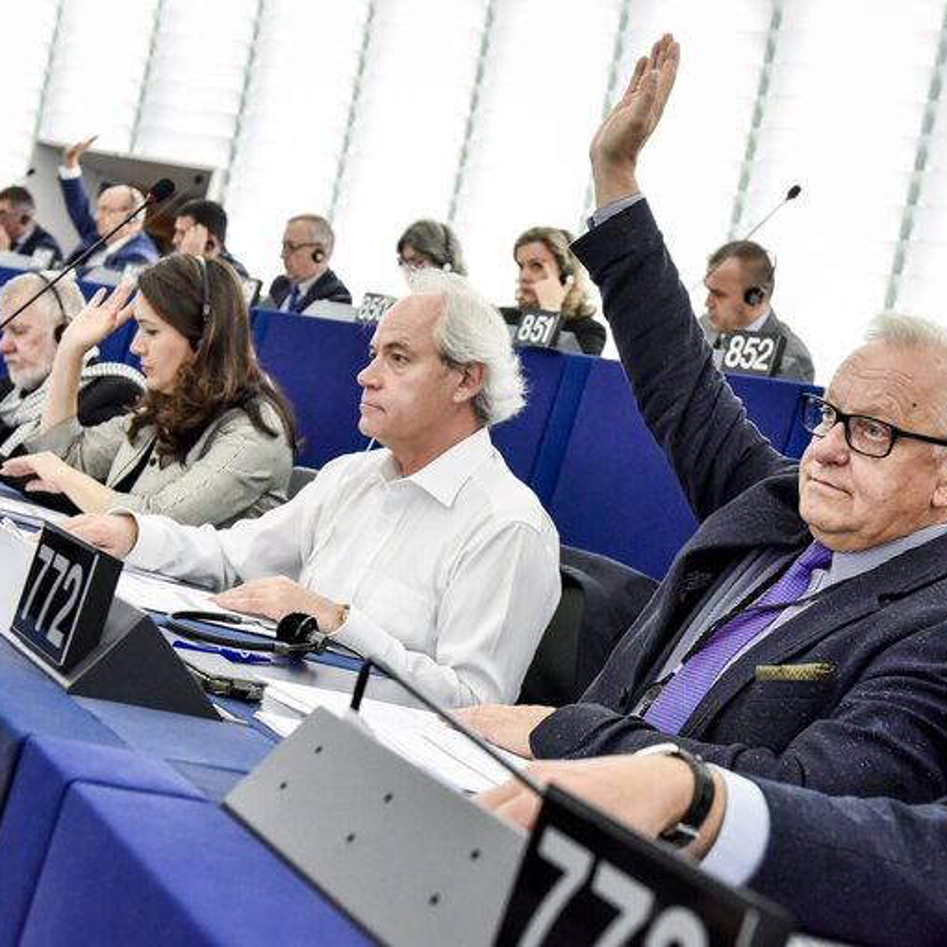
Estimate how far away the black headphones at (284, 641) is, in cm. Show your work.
Edge pixels: (174, 633), (324, 636)
Actual span across the line of sight ≈ 17.0 cm
Span in the image = √((324 − 174)² + (636 − 633)²) = 150 px
Focal length ≈ 1310 px
Distance = focal length × actual span ÷ span in the image = 1310 × 17.0 ÷ 150 = 148.5 cm
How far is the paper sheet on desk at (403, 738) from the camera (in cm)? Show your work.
Edge pixels: (267, 697), (509, 772)
Actual span across the line of sight ≈ 22.0 cm
Span in the image = √((509 − 267)² + (772 − 697)²) = 253 px
Distance = focal length × actual span ÷ span in the image = 1310 × 22.0 ÷ 253 = 113.9 cm
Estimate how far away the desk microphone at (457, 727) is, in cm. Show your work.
Edge pixels: (350, 701), (543, 791)
Actual span across the line of sight ≈ 10.7 cm
Span in the image = √((543 − 350)² + (791 − 701)²) = 213 px
Distance = focal length × actual span ÷ span in the image = 1310 × 10.7 ÷ 213 = 65.8 cm
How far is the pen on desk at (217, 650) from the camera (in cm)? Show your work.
Edge pixels: (172, 645), (272, 660)
Actual span across the line of sight ≈ 10.7 cm
Span in the image = √((272 − 172)² + (660 − 645)²) = 101 px
Distance = focal length × actual span ÷ span in the image = 1310 × 10.7 ÷ 101 = 138.8 cm
